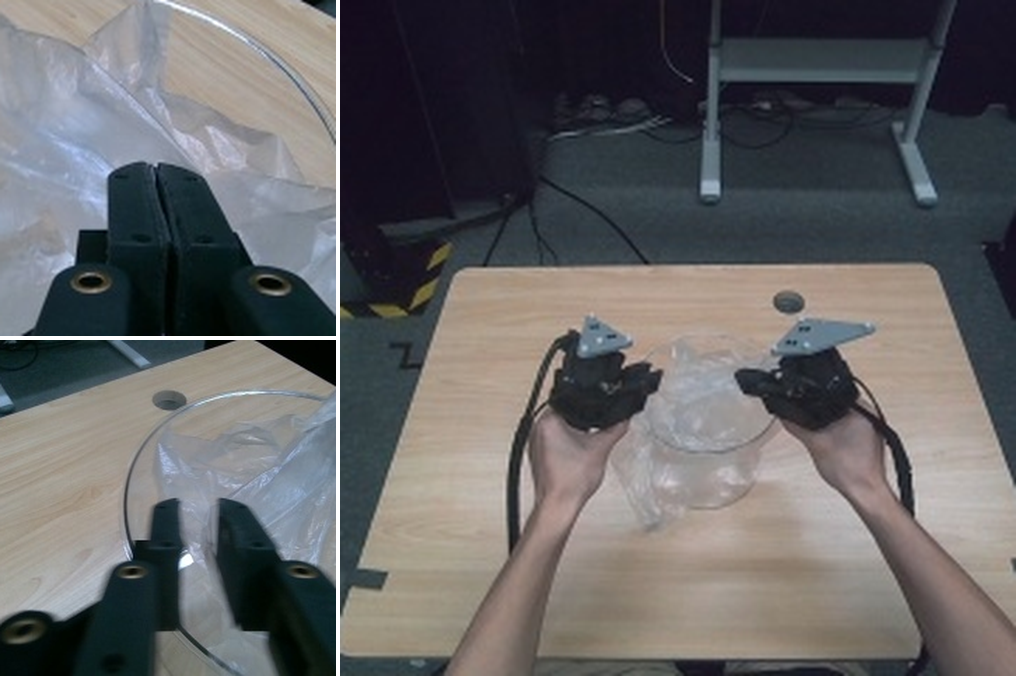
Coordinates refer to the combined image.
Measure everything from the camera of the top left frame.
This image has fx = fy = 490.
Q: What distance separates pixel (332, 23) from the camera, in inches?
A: 17.9 in
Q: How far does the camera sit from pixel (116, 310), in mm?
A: 63 mm
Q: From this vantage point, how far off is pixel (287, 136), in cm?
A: 36.1 cm
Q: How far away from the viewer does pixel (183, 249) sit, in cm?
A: 7.7 cm
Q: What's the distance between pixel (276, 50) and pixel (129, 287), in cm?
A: 38.3 cm
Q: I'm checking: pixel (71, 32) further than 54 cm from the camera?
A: nope
